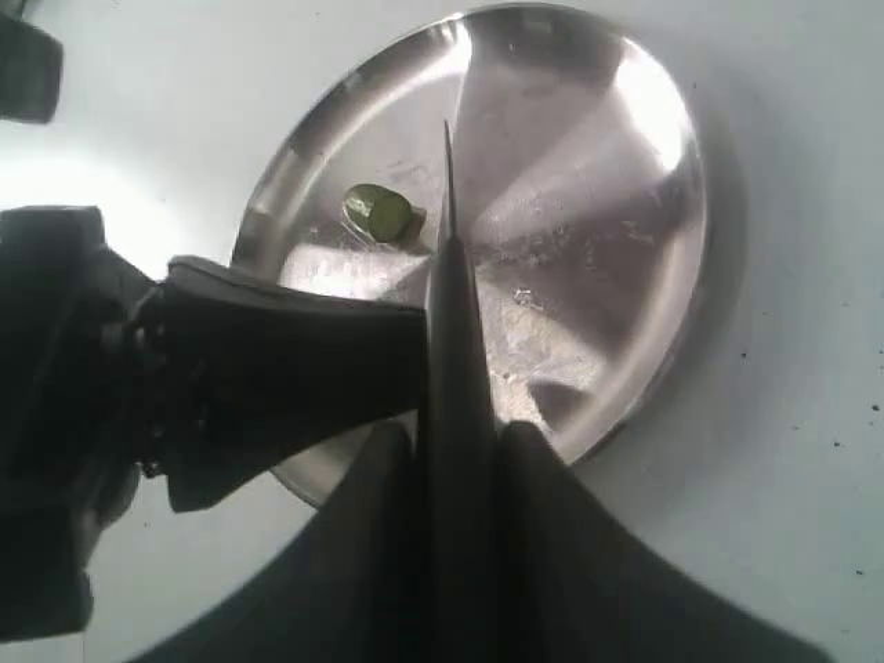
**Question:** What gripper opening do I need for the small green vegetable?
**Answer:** About 25 mm across.

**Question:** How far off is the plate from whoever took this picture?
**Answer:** Maybe 294 mm.

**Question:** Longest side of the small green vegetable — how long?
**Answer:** My estimate is 35 mm.

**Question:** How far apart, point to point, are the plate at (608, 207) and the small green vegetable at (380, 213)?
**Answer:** They're about 112 mm apart.

